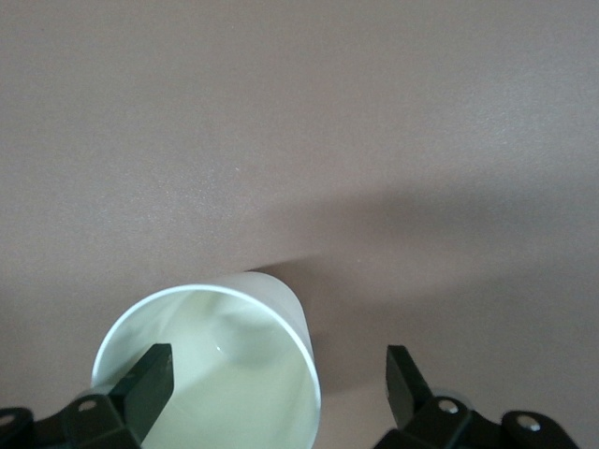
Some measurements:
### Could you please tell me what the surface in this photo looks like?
It is a plain, smooth, greyish-beige surface with some soft shadows on it.

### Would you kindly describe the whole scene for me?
A white, round, open container, which looks like a cup, is near the bottom of the view on a plain greyish-beige surface. Two black gripper fingers reach in from the bottom edge, with the left one overlapping the container's opening. Soft shadows fall across the surface to the right, and the rest of it looks empty.

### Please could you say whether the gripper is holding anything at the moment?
The gripper is open and doesn't appear to be gripping anything, though its left finger overlaps the opening of a white cup-like container and may be touching it.

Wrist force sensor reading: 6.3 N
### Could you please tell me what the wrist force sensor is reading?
The wrist force sensor is reading 6.3 N.

### How far off is the cup located at (211, 374) from the fingertips in each gripper direction? Use a full sentence.
The displacement from the fingertips to the cup located at (211, 374) in the end-effector frame is 0.036 m left, 0.013 m down and 0.017 m forward.

